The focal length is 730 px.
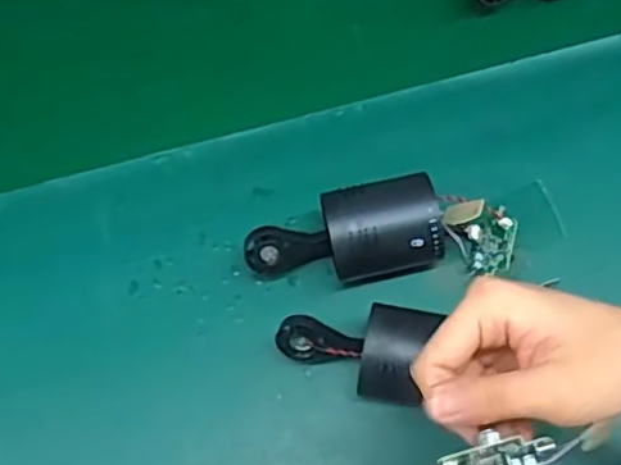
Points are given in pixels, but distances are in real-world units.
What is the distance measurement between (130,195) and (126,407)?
0.452 feet

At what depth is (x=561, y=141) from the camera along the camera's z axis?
0.51 m

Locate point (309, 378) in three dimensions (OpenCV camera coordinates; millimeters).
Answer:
(1, 89, 437)

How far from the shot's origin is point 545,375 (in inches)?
10.67

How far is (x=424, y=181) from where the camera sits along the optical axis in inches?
17.01

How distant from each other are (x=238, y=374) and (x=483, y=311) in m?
0.20

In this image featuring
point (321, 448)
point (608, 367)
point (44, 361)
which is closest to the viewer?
point (608, 367)

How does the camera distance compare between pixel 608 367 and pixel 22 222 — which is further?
pixel 22 222

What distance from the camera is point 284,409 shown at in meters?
0.43

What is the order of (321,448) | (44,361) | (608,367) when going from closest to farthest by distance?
(608,367)
(321,448)
(44,361)

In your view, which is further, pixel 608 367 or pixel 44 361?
pixel 44 361

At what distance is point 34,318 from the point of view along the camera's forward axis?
1.586ft

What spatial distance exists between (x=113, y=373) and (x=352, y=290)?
15.6cm

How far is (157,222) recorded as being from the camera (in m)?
0.49

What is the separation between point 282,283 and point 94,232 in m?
0.13

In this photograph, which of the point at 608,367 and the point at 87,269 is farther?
the point at 87,269

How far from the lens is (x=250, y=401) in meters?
0.44

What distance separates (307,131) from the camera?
50.1cm

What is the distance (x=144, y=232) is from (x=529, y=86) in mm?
280

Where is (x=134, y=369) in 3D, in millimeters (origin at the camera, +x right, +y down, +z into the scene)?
(-107, 86, 460)

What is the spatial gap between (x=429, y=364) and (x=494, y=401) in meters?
0.03

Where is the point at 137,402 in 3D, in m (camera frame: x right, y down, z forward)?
(-0.103, 0.105, 0.451)

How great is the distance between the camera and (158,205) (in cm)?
49.0
